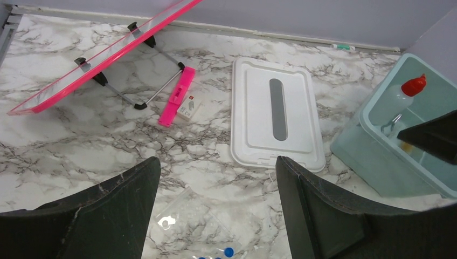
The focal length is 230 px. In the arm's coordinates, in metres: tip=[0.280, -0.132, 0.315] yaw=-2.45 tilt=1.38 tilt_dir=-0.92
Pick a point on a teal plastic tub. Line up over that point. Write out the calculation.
Teal plastic tub: pixel (403, 175)
Spot straight below the gripper: (188, 224)
Offset right in the image ≈ 0.379 m
Offset up in the image ≈ 0.080 m
Image right, in the arm's axes = (cos(yaw), sin(yaw)) = (cos(-2.45), sin(-2.45)) = (-0.770, -0.638)
Image up, in the arm's axes = (-sin(yaw), cos(yaw)) = (0.638, -0.770)
Move = offset right · image right + offset up · image up = 0.379 · (-0.770, -0.638) + 0.080 · (0.638, -0.770) = (-0.241, -0.303) m
Goal = tip + move = (0.280, -0.132) + (-0.241, -0.303) = (0.039, -0.435) m
Distance to move = √((-0.241)² + (-0.303)²) = 0.387 m
Lined up to begin with (within 0.02 m)? 0.387 ≥ 0.02, so no
